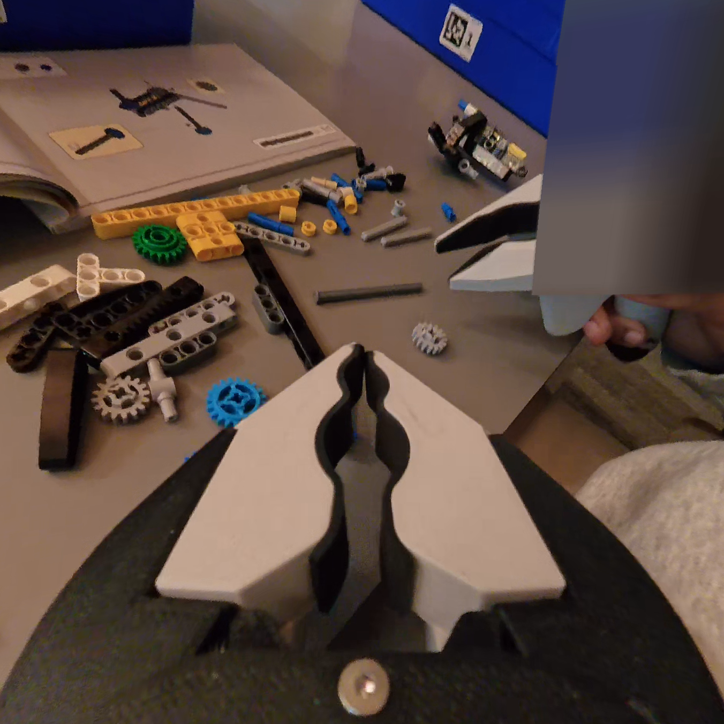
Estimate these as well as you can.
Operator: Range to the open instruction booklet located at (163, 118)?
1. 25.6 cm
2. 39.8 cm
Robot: 1. 25.6 cm
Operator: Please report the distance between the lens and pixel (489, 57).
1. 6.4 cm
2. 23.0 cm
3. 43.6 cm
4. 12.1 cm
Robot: 3. 43.6 cm
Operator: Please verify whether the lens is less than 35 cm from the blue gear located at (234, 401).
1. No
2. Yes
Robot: 2. Yes
